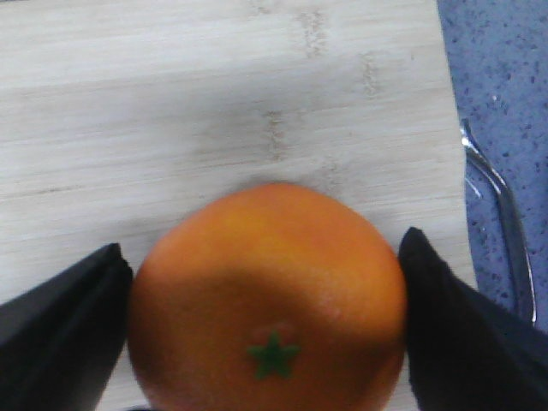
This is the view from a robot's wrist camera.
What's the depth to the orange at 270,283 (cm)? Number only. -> 9.0
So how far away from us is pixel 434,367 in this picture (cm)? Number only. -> 9.0
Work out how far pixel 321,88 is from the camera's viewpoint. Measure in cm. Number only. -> 15.8
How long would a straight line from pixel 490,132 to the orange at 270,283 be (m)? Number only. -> 0.133
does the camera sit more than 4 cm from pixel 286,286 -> yes
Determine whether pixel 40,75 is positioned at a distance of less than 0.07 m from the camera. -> no
